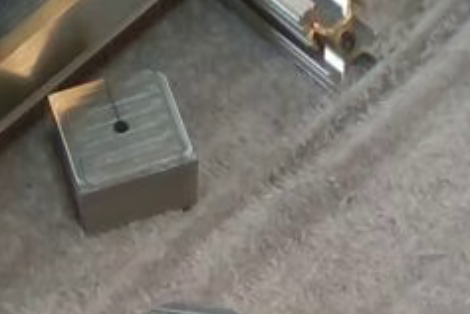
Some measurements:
> Any idea how wide the square metal block near (x=129, y=157) is (millimeters)?
39 millimeters
> What's the depth to the square metal block near (x=129, y=157) (millimeters)?
386 millimeters
